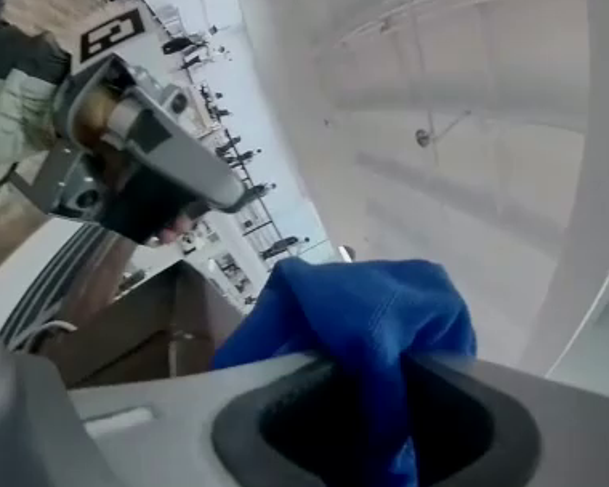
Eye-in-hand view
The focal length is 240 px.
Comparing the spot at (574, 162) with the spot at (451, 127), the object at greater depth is the spot at (451, 127).
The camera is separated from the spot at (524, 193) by 1.69 m.
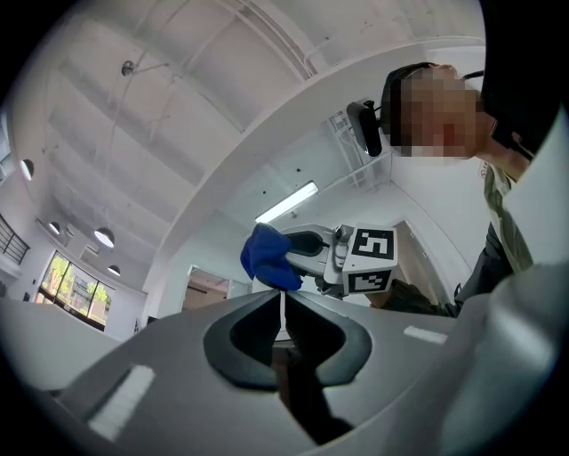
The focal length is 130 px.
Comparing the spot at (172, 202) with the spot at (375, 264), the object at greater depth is the spot at (172, 202).
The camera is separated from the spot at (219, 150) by 1.86 m.
